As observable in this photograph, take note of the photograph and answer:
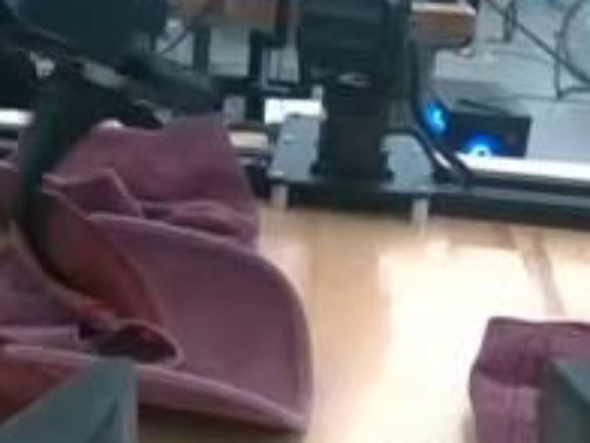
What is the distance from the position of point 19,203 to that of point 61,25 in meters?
0.113

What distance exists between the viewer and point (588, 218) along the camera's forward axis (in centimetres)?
76.7

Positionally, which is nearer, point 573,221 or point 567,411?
point 567,411

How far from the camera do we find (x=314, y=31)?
2.382ft

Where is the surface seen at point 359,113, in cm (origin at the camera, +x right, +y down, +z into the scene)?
(4.8, -8.3, 75.8)

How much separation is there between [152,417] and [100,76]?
0.516ft

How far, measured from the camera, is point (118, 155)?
71.6 centimetres

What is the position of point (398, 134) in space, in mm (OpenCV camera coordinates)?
(85, -73, 826)

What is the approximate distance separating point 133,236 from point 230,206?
205 millimetres

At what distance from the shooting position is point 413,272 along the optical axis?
652mm

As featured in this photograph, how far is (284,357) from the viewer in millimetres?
480

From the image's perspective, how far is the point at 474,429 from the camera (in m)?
0.468

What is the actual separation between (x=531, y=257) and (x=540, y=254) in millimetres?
12

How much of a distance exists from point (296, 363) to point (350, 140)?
0.320 meters

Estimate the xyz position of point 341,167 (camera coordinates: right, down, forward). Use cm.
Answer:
(3.5, -4.2, 77.4)

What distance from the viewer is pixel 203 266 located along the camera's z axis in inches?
19.82

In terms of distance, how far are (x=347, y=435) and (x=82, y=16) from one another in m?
0.223

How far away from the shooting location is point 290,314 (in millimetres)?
496

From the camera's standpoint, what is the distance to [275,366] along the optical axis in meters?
0.476
